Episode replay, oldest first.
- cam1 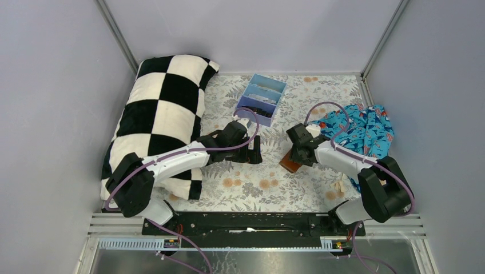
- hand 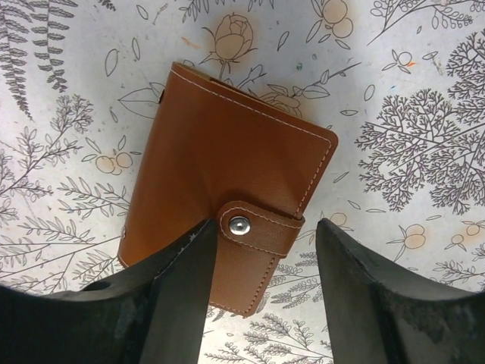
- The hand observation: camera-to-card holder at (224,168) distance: 14 centimeters
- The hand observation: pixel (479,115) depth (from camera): 14 centimeters
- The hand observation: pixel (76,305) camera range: 4 centimeters
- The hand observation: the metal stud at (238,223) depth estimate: 14 centimeters
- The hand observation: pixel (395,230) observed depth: 17 centimeters
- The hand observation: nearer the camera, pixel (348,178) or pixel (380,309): pixel (380,309)
